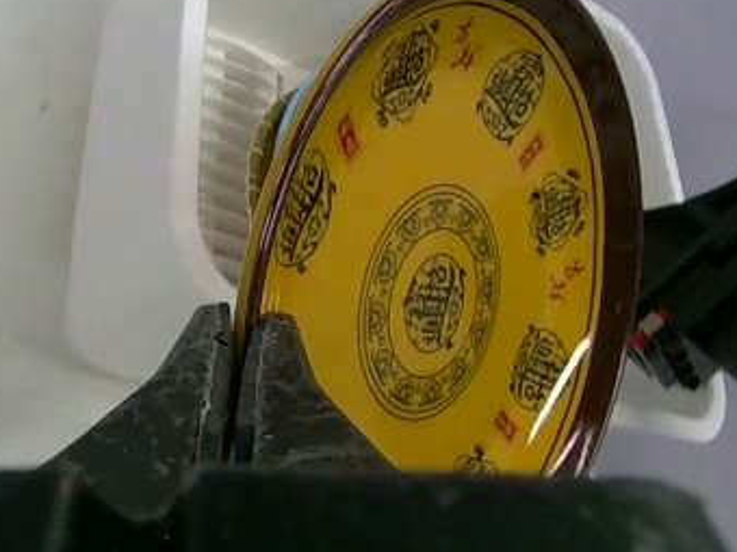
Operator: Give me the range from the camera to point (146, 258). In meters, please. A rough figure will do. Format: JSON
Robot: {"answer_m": 0.31}
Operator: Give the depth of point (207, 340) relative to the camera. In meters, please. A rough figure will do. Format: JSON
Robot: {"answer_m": 0.12}
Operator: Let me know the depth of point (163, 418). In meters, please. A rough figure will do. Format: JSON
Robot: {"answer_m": 0.09}
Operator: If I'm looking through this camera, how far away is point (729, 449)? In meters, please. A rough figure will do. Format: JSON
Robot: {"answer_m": 0.65}
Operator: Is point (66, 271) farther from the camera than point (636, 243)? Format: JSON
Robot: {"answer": true}
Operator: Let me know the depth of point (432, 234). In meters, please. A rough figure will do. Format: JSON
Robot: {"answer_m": 0.20}
